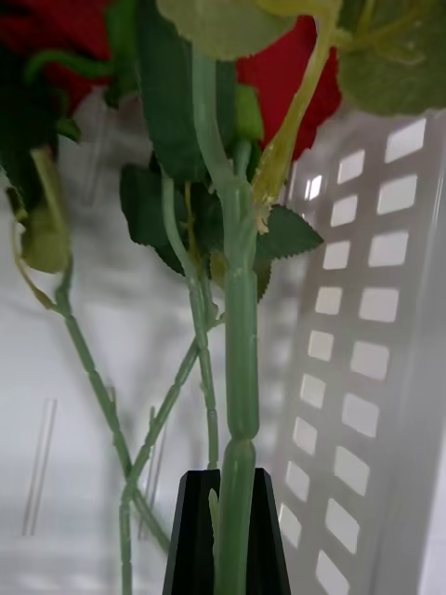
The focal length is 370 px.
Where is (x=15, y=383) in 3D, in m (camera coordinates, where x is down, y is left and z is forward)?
(0.043, 0.102, 0.182)

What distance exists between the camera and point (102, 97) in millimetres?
185

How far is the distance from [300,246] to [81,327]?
0.378 ft

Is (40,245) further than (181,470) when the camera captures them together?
No

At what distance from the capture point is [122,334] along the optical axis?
0.189 meters

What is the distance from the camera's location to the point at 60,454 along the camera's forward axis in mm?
186

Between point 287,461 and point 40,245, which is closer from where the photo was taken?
point 40,245

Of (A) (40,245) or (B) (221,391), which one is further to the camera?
(B) (221,391)

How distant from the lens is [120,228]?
18.9cm

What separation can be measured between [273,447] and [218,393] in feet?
0.142

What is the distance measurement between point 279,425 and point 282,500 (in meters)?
0.043

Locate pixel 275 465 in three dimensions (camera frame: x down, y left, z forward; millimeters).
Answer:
(95, -33, 208)

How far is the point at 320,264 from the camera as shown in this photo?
0.668 feet

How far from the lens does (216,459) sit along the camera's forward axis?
19.6cm

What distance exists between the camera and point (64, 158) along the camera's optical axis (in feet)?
0.598

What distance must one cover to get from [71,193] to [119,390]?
104 millimetres

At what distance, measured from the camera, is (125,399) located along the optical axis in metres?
0.190

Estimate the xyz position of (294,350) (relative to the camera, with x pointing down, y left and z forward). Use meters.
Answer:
(0.029, -0.042, 0.204)

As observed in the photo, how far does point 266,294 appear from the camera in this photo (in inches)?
8.17

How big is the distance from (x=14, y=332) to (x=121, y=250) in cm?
6.7

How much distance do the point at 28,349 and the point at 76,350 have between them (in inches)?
0.94
